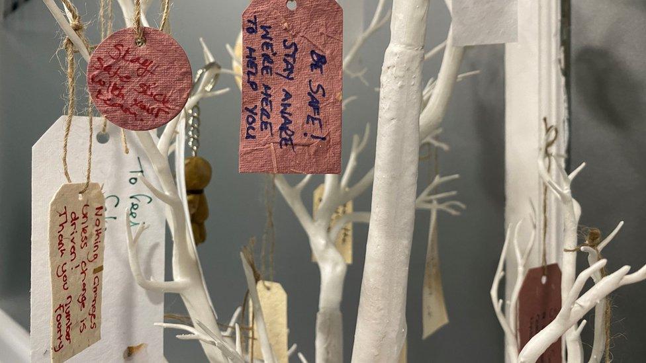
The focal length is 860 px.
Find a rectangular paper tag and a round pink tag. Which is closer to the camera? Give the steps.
Rectangular paper tag: pixel (116, 271), depth ≈ 45.1 cm
Round pink tag: pixel (139, 79), depth ≈ 39.4 cm
Depths: 39.4 < 45.1
Answer: round pink tag
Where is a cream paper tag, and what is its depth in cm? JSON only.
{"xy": [75, 268], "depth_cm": 42.0}
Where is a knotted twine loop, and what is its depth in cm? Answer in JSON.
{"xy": [549, 167], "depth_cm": 54.2}
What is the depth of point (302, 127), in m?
0.40
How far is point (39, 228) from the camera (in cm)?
42.6
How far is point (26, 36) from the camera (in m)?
0.65
